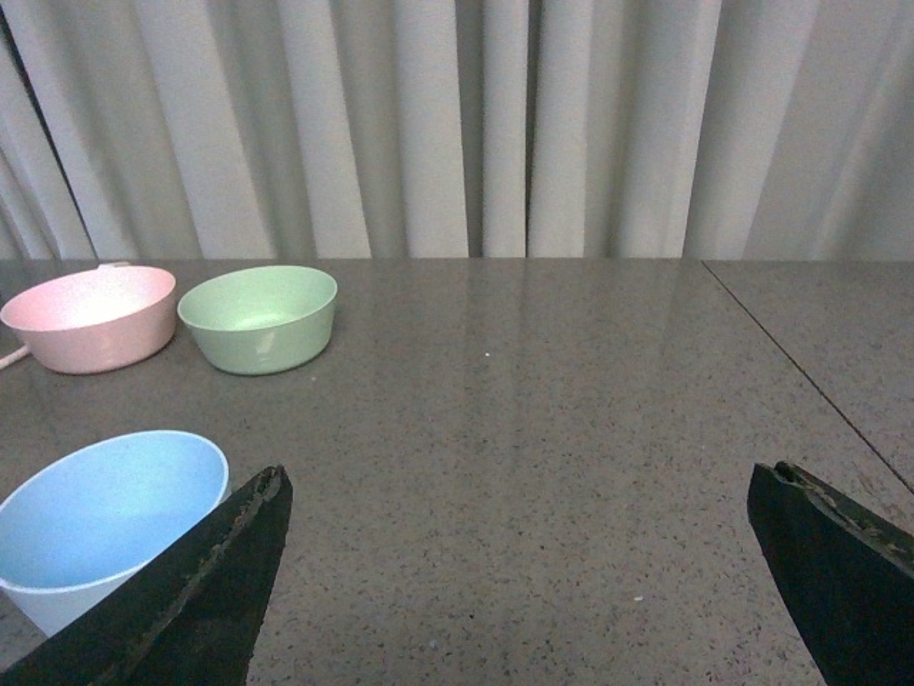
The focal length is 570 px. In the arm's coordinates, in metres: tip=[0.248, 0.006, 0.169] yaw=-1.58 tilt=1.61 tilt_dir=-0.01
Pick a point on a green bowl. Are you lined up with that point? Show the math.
Green bowl: at (252, 332)
Spot straight below the gripper: below the picture
Error right in the picture ≈ -0.155 m
Error up in the picture ≈ 0.276 m
Picture right, in the arm's axes = (cos(yaw), sin(yaw)) = (cos(-1.58), sin(-1.58)) = (-0.009, -1.000)
Picture up, in the arm's axes = (-sin(yaw), cos(yaw)) = (1.000, -0.009)
Move = error right × picture right + error up × picture up = -0.155 × (-0.009, -1.000) + 0.276 × (1.000, -0.009) = (0.277, 0.153) m
Goal = tip + move = (0.248, 0.006) + (0.277, 0.153) = (0.525, 0.159) m
Distance to move = √(0.277² + 0.153²) = 0.316 m
Lined up (within 0.02 m)? 0.316 ≥ 0.02, so no
